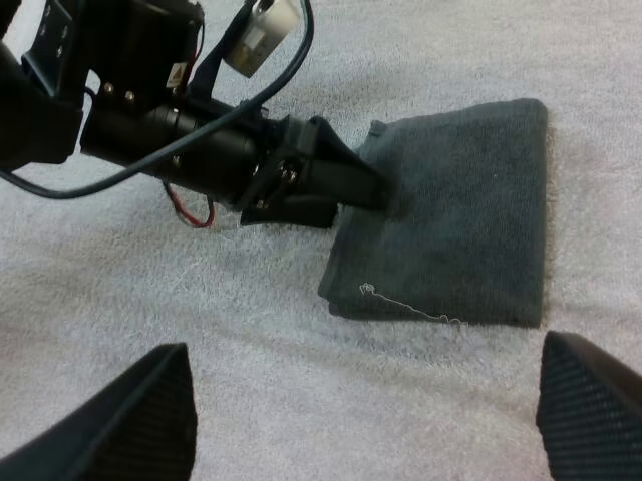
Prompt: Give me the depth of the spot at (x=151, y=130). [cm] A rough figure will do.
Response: Approximately 33 cm.

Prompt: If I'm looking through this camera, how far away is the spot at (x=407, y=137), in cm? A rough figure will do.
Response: Approximately 47 cm.

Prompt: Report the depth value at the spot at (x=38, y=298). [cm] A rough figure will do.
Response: Approximately 55 cm.

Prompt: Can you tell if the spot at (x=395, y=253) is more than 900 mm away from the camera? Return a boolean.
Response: False

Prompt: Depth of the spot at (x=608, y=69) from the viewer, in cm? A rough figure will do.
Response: Approximately 43 cm.

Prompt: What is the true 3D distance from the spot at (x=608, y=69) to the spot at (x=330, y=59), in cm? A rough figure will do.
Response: Approximately 22 cm.

